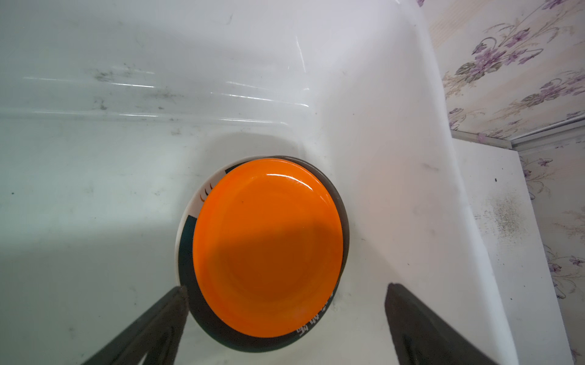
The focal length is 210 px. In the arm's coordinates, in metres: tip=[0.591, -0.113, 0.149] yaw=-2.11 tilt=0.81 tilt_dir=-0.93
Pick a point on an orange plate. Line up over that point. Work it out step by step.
Orange plate: at (267, 247)
Going straight down, the gripper lands at: (247, 268)
Offset right in the picture ≈ 0.019 m
Offset up in the picture ≈ 0.017 m
Picture right, in the arm's axes = (cos(yaw), sin(yaw)) = (cos(-2.11), sin(-2.11)) = (-0.513, -0.858)
Picture up, in the arm's axes = (-sin(yaw), cos(yaw)) = (0.858, -0.513)
Move = offset right * picture right + offset up * picture up = 0.019 * (-0.513, -0.858) + 0.017 * (0.858, -0.513) = (0.005, -0.025) m
Target = tip + move = (0.591, -0.113) + (0.005, -0.025) = (0.596, -0.138) m
Distance to move = sqrt(0.005^2 + (-0.025)^2) = 0.025 m
Already lined up (within 0.02 m)? 0.025 >= 0.02, so no
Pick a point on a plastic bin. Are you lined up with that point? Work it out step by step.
Plastic bin: at (380, 126)
Going straight down, the gripper lands at: (247, 268)
Offset right in the picture ≈ 0.112 m
Offset up in the picture ≈ 0.124 m
Picture right, in the arm's axes = (cos(yaw), sin(yaw)) = (cos(-2.11), sin(-2.11)) = (-0.513, -0.858)
Picture up, in the arm's axes = (-sin(yaw), cos(yaw)) = (0.858, -0.513)
Move = offset right * picture right + offset up * picture up = 0.112 * (-0.513, -0.858) + 0.124 * (0.858, -0.513) = (0.049, -0.160) m
Target = tip + move = (0.591, -0.113) + (0.049, -0.160) = (0.640, -0.273) m
Distance to move = sqrt(0.049^2 + (-0.160)^2) = 0.167 m
Lined up (within 0.02 m)? 0.167 >= 0.02, so no
